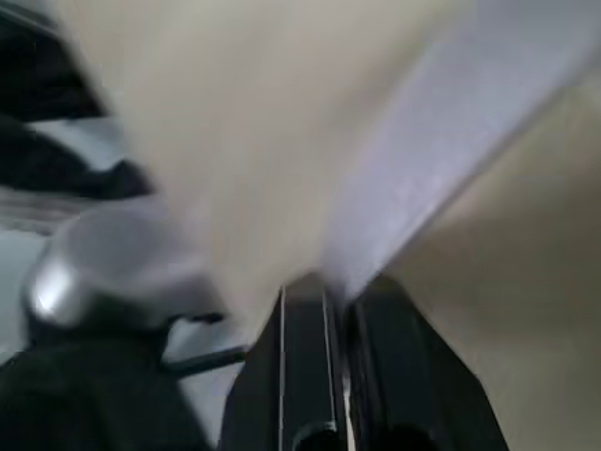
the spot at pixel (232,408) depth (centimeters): 6.7
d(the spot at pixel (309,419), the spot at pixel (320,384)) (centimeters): 0.5
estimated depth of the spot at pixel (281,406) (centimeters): 6.5
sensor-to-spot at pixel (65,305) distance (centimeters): 31.6
